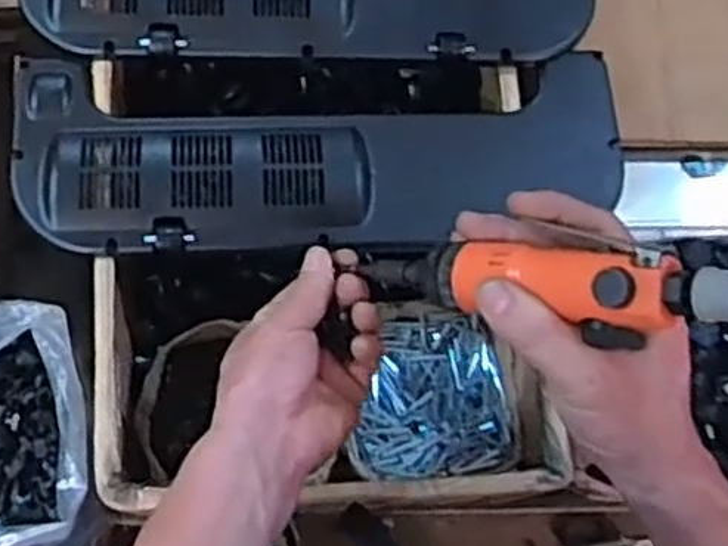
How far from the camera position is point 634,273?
1.590 ft

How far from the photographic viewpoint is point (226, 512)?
543mm

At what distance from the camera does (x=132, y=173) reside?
2.359 ft

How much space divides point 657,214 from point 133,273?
0.475 metres

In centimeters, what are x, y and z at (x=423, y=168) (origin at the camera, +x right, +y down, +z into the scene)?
(4.5, -8.3, 76.4)

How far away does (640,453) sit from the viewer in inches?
19.93

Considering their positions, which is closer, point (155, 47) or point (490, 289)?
point (490, 289)

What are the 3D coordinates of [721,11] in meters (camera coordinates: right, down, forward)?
(0.321, -0.240, 0.906)

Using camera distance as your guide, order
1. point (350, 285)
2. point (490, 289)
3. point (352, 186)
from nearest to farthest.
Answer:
point (490, 289) < point (350, 285) < point (352, 186)

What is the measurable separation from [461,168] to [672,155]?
0.241 metres

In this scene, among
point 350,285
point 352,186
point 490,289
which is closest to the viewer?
point 490,289

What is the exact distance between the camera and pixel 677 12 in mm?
906

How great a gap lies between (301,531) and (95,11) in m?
0.467

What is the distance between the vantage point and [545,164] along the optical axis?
0.780m

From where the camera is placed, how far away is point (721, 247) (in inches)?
35.36

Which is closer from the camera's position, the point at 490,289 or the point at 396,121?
the point at 490,289

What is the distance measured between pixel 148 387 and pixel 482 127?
1.149ft

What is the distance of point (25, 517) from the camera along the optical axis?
69.3cm

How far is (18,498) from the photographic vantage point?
698mm

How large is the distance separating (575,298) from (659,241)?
1.391 feet

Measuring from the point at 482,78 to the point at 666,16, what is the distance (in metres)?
0.184

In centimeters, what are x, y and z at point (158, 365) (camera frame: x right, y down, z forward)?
(-17.7, 7.9, 82.0)
